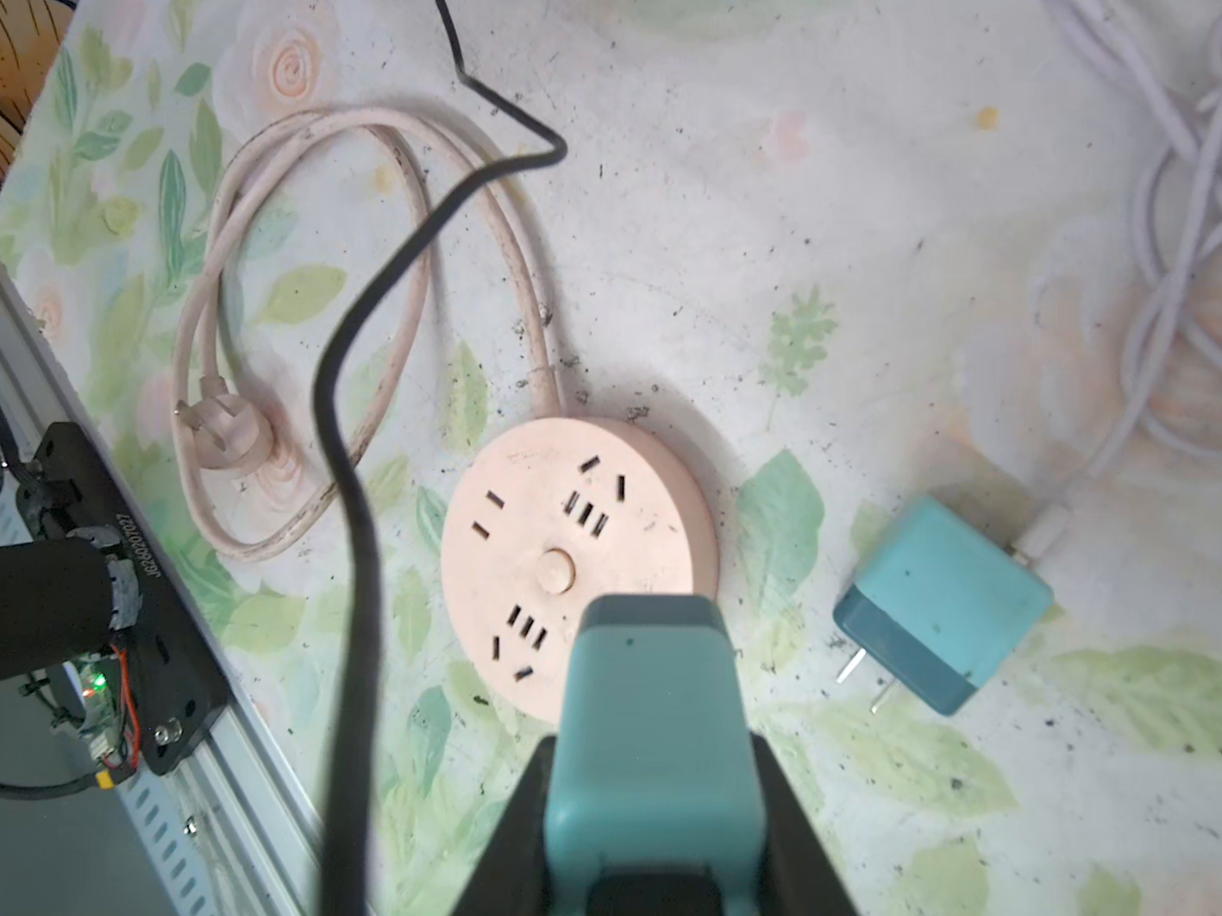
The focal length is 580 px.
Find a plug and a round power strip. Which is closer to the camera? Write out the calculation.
Plug: pixel (942, 605), depth ~ 16.1 cm
Round power strip: pixel (579, 511), depth ~ 19.7 cm
Compare the depths: 16.1 < 19.7
Closer: plug
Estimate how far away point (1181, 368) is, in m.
0.163
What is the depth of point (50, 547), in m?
0.300
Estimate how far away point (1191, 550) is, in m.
0.162
